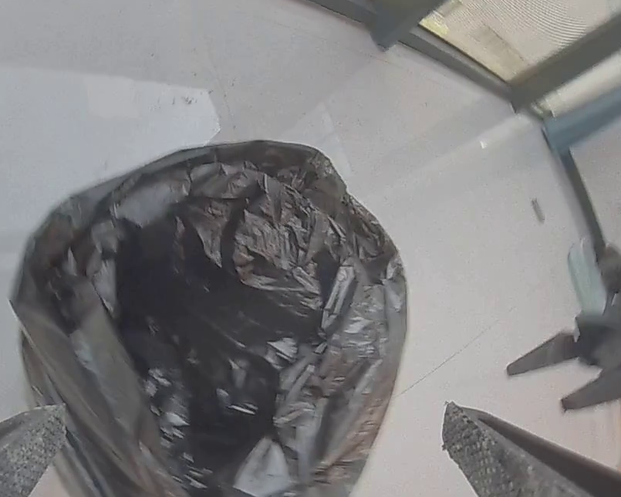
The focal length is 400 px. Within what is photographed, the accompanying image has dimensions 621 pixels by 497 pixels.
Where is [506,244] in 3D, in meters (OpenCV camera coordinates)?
(0.693, -0.009, 1.373)

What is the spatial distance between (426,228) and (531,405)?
0.67m

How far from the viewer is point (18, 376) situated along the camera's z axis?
1.074 ft

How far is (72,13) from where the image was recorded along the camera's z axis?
0.50 metres

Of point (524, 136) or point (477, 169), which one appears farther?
point (524, 136)

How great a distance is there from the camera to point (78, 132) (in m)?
0.46

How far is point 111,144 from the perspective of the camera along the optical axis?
0.49 metres

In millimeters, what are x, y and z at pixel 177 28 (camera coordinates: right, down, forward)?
(-239, -415, 657)

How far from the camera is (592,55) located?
5.941ft

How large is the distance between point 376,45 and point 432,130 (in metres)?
0.33

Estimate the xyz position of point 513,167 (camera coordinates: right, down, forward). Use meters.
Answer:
(0.940, -0.354, 1.755)

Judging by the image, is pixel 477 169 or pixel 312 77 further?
pixel 477 169

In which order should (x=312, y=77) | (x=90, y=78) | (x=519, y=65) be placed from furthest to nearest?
(x=519, y=65) → (x=312, y=77) → (x=90, y=78)

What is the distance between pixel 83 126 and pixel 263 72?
42.7 cm

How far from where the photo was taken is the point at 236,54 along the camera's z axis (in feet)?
2.43

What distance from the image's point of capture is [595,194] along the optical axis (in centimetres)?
254.8

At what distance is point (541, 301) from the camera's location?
4.783ft

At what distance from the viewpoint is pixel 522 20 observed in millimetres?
1554

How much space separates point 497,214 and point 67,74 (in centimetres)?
139.1

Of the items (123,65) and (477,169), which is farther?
(477,169)

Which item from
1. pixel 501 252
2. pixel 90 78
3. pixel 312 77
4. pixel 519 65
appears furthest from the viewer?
pixel 519 65

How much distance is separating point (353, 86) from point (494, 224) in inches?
27.60

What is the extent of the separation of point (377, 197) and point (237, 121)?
14.60 inches
